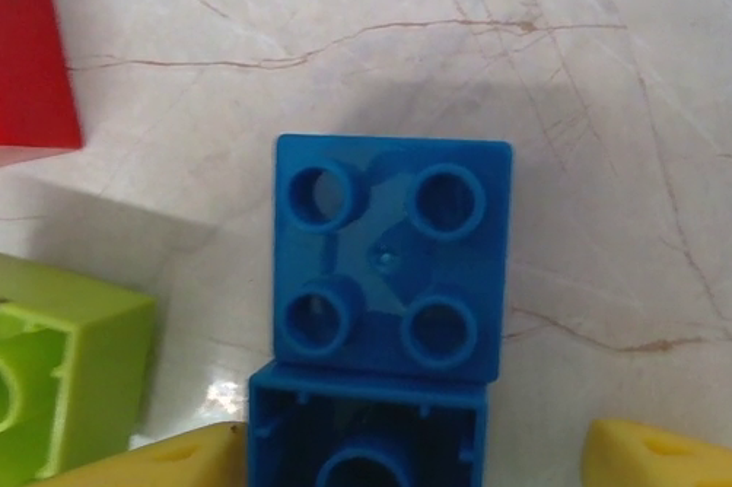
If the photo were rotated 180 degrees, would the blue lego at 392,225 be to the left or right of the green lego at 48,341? Left.
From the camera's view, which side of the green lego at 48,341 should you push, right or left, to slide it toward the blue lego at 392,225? Left.
